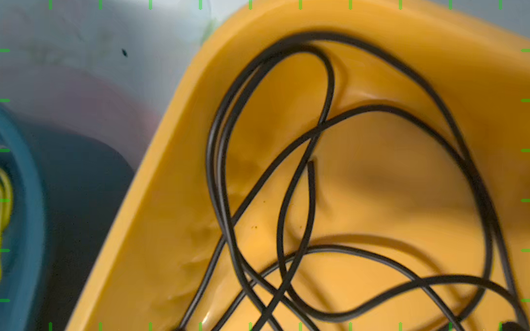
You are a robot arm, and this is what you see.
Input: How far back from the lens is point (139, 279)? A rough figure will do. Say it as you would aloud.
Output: one hundred twenty-seven millimetres
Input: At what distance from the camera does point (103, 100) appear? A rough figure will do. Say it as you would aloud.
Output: two hundred seven millimetres
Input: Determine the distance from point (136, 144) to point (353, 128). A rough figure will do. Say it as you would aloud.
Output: one hundred seventeen millimetres
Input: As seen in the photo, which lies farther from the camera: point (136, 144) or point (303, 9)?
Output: point (136, 144)
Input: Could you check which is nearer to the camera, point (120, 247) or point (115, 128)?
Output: point (120, 247)
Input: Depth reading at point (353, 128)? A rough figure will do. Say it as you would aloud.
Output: one hundred fifty-two millimetres
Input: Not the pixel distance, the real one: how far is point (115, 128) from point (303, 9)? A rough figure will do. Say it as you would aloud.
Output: one hundred thirty-six millimetres
